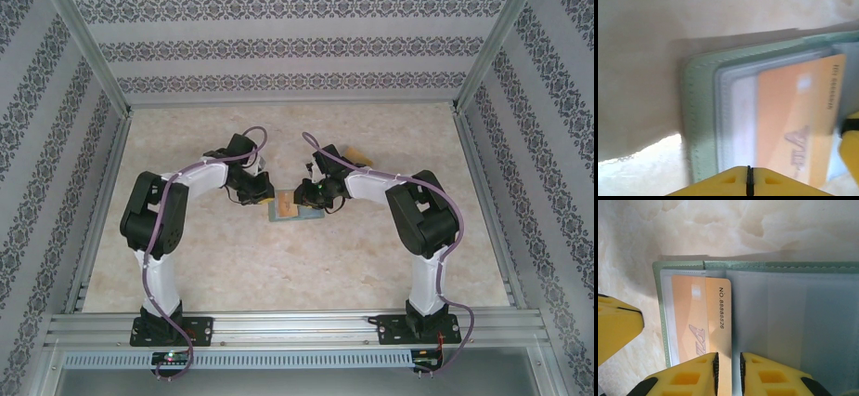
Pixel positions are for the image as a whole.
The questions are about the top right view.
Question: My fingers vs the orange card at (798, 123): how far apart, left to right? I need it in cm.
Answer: 2.3 centimetres to the right.

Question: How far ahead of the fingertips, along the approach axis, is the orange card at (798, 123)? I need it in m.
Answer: 0.035 metres.

